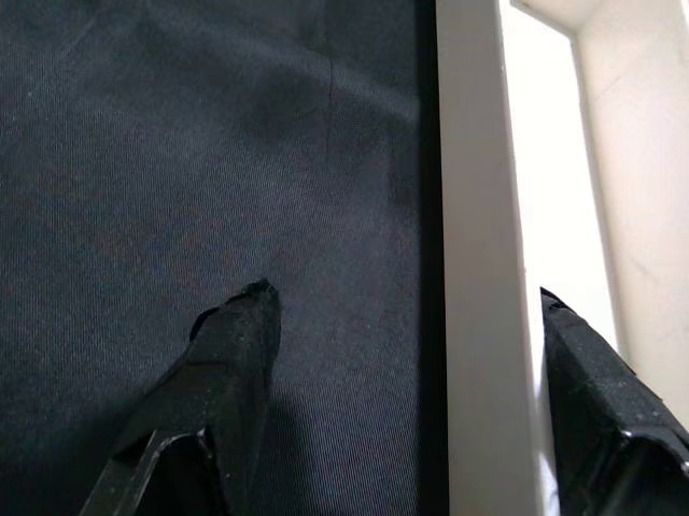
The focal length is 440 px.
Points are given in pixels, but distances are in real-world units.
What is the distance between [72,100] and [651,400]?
160 millimetres

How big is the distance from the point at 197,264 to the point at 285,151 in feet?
0.18

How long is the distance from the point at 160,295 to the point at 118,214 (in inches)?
1.12

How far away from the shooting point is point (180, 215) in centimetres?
13.0

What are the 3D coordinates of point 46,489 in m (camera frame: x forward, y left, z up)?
(0.095, 0.065, -0.052)

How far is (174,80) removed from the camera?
147mm

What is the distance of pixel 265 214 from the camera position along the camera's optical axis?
0.462ft

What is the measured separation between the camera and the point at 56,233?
0.12 metres

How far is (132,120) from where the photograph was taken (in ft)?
0.45

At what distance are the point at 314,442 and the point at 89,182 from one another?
0.10 metres

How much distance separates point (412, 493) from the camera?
0.12 meters

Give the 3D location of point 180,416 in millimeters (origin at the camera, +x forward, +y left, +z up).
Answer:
(61, 23, -23)

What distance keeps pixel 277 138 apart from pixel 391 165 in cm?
4.2

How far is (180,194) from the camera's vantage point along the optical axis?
0.13 m

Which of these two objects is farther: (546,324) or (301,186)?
(301,186)

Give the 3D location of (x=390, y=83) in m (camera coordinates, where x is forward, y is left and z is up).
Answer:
(0.177, -0.019, 0.069)

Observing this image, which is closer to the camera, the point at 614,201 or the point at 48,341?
the point at 48,341

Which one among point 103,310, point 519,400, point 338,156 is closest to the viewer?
point 519,400

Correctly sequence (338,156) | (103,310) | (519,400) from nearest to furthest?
1. (519,400)
2. (103,310)
3. (338,156)

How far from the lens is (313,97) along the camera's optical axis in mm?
164

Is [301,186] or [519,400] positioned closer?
[519,400]

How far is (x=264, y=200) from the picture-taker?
0.14 m
